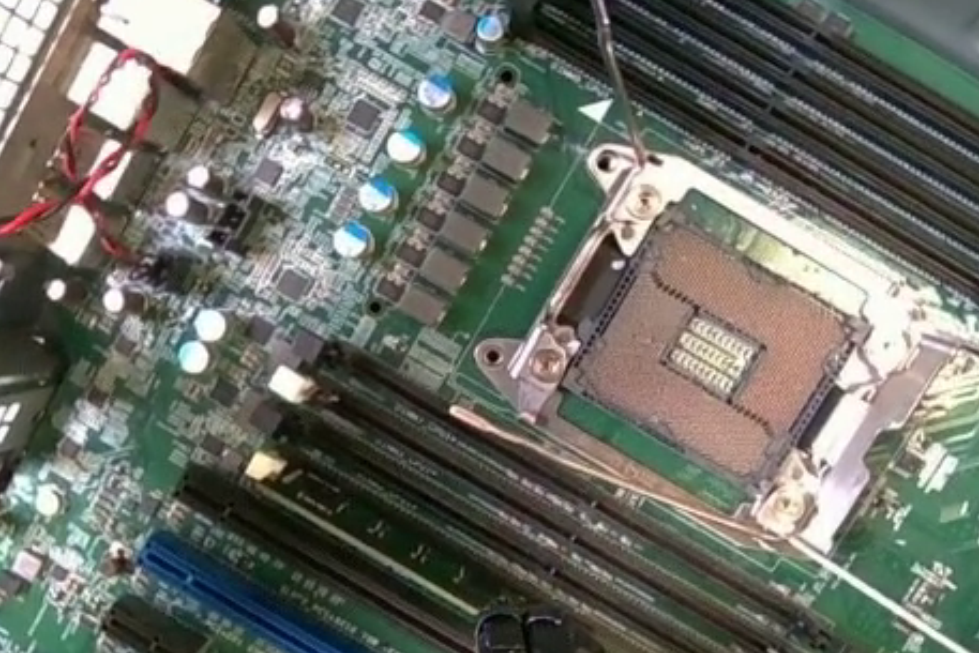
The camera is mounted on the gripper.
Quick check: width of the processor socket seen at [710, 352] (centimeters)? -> Around 5.9 centimeters
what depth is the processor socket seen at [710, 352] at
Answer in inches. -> Around 8.4 inches
